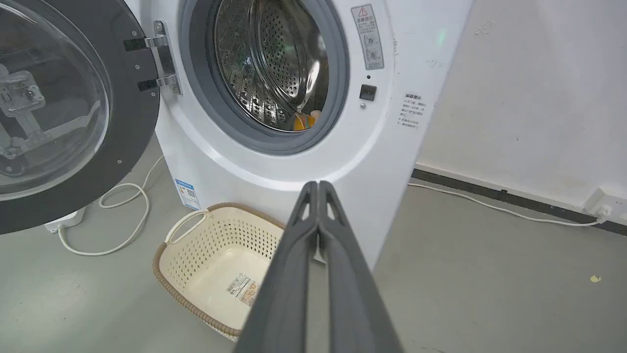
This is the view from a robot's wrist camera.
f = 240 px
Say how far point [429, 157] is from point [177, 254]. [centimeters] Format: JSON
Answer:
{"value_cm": 87.8}
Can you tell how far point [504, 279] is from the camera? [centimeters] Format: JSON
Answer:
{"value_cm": 64.9}
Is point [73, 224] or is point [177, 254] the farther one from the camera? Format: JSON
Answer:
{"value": "point [73, 224]"}
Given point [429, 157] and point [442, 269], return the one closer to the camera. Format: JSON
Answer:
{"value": "point [442, 269]"}
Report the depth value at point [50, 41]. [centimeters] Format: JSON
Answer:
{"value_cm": 28.7}
